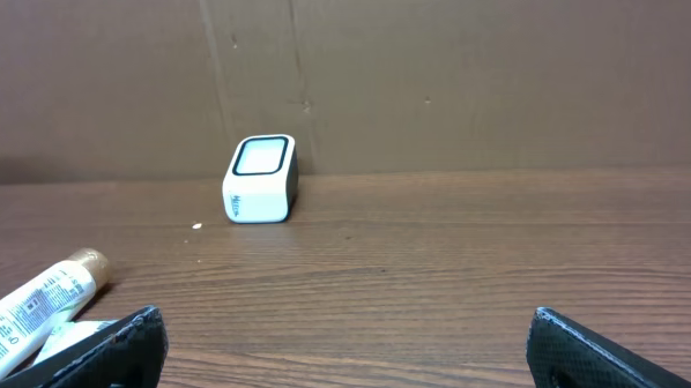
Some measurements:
Query: Depth of point 214,316 from the viewer? Tell me briefly.
Result: Roughly 14.3 inches.
Query: What's the z-distance of point 608,333 from the camera? Tell me briefly.
Result: About 12.1 inches from the camera.
Query: I'm checking: point 202,20 further than 50 inches from the camera?
Result: no
Query: Between point 527,178 and point 310,99, what's the distance? Tell me briefly.
Result: My estimate is 14.2 inches.
